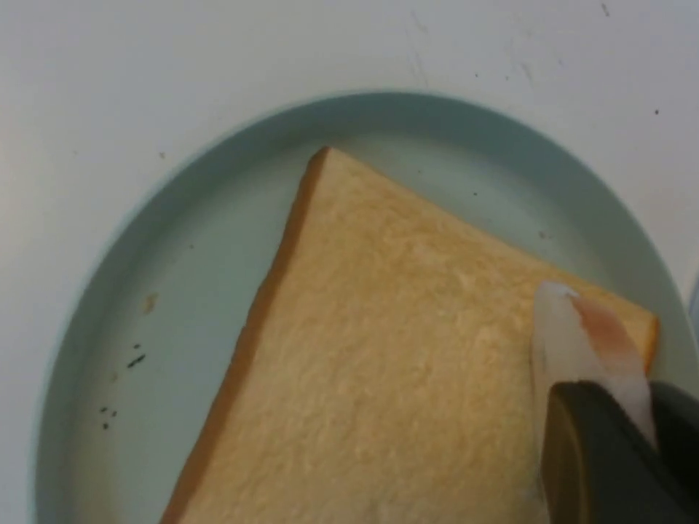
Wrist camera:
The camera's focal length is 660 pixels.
Input: What is the depth value of the point at (475, 292)?
Output: I'd say 16.9 centimeters.
Input: Estimate, in the real 3D scene, the distance from the point at (403, 372) to the toast slice seen at (395, 348). Not visible? Then just say missing.
Output: The distance is about 0.6 centimeters.
